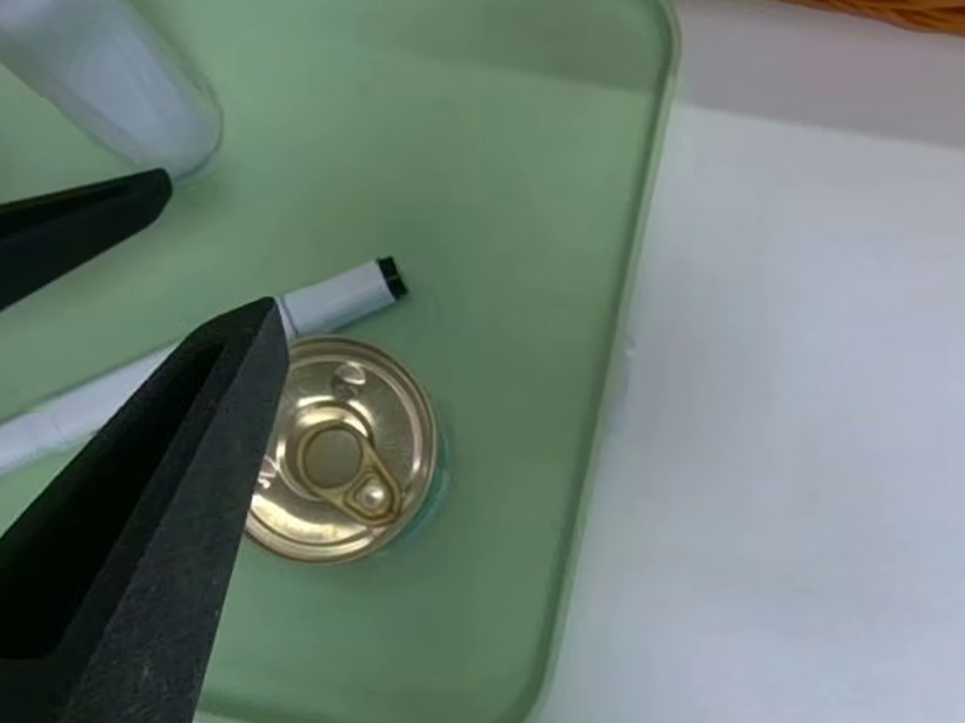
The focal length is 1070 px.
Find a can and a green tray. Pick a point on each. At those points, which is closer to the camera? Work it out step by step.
Can: pixel (349, 470), depth ≈ 30.5 cm
Green tray: pixel (437, 66), depth ≈ 37.0 cm
Comparison: 30.5 < 37.0
Closer: can
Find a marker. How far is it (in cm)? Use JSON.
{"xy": [358, 293], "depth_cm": 33.7}
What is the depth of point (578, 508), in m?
0.331
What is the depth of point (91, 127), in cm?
32.3
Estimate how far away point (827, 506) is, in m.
0.331
